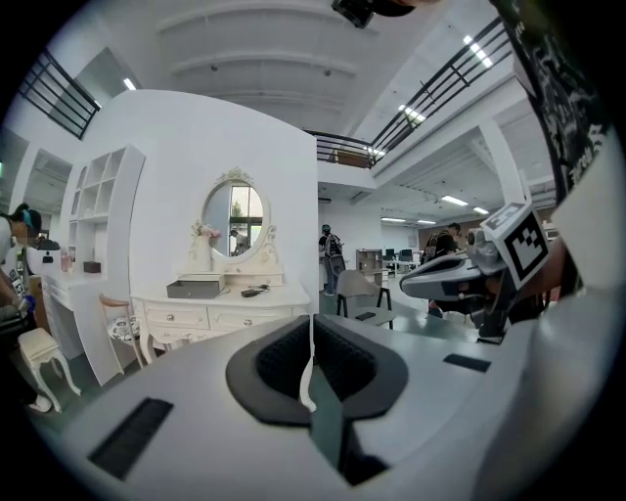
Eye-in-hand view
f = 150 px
Measured in 3D, the distance from the box at (195, 289) to the surface at (405, 234) is 19.4 ft.
Along the camera's viewing axis, the box at (195, 289) is 1.8 ft out.
In camera coordinates, the surface at (350, 264) has a depth of 13.7 ft.
The 3D distance between the surface at (362, 303) and the surface at (344, 163) comes to 9.9 ft.
The camera is separated from the surface at (345, 241) by 13.6 ft.
In the depth comparison of the surface at (245, 249) and the surface at (362, 303), the closer one is the surface at (245, 249).
